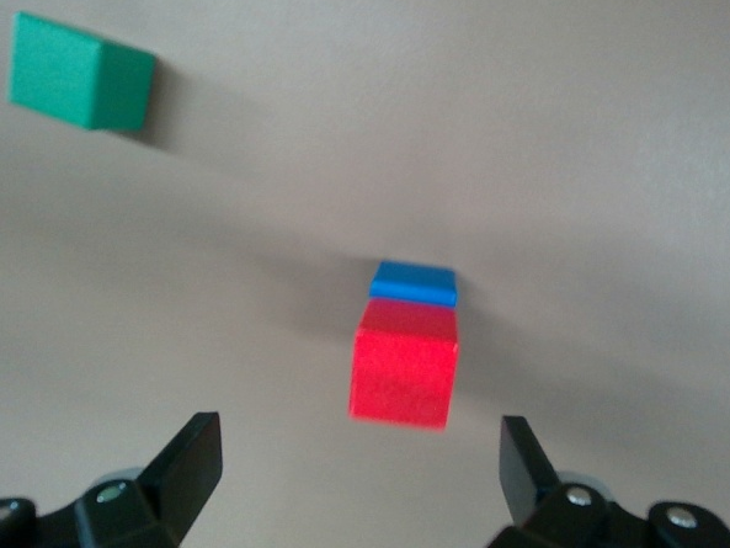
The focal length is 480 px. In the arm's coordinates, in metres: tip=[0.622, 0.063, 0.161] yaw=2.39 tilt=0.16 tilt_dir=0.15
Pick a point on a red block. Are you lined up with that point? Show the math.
Red block: at (404, 371)
Spot straight below the gripper: (386, 345)
Gap right in the picture: about 0.008 m
Gap up in the picture: about -0.013 m
Picture right, in the arm's axes = (cos(yaw), sin(yaw)) = (cos(2.39), sin(2.39)) = (-0.731, 0.683)
Picture up, in the arm's axes = (-sin(yaw), cos(yaw)) = (-0.683, -0.731)
Move = gap right * picture right + gap up * picture up = 0.008 * (-0.731, 0.683) + (-0.013) * (-0.683, -0.731) = (0.003, 0.015) m
Goal = tip + move = (0.622, 0.063) + (0.003, 0.015) = (0.625, 0.078) m
Distance to move = sqrt(0.003^2 + 0.015^2) = 0.015 m
Lined up (within 0.02 m)? 0.015 < 0.02, so yes
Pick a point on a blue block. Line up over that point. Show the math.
Blue block: at (414, 283)
Spot straight below the gripper: (386, 345)
Gap right in the picture: about 0.011 m
Gap up in the picture: about 0.013 m
Picture right, in the arm's axes = (cos(yaw), sin(yaw)) = (cos(2.39), sin(2.39)) = (-0.731, 0.683)
Picture up, in the arm's axes = (-sin(yaw), cos(yaw)) = (-0.683, -0.731)
Move = gap right * picture right + gap up * picture up = 0.011 * (-0.731, 0.683) + 0.013 * (-0.683, -0.731) = (-0.017, -0.002) m
Goal = tip + move = (0.622, 0.063) + (-0.017, -0.002) = (0.605, 0.061) m
Distance to move = sqrt((-0.017)^2 + (-0.002)^2) = 0.017 m
Lined up already (within 0.02 m)? 0.017 < 0.02, so yes
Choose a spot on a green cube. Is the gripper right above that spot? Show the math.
Green cube: at (81, 74)
Spot straight below the gripper: (386, 345)
Gap right in the picture: about -0.165 m
Gap up in the picture: about 0.133 m
Picture right, in the arm's axes = (cos(yaw), sin(yaw)) = (cos(2.39), sin(2.39)) = (-0.731, 0.683)
Picture up, in the arm's axes = (-sin(yaw), cos(yaw)) = (-0.683, -0.731)
Move = gap right * picture right + gap up * picture up = -0.165 * (-0.731, 0.683) + 0.133 * (-0.683, -0.731) = (0.030, -0.210) m
Goal = tip + move = (0.622, 0.063) + (0.030, -0.210) = (0.652, -0.147) m
Distance to move = sqrt(0.030^2 + (-0.210)^2) = 0.212 m
Lined up (within 0.02 m)? 0.212 >= 0.02, so no
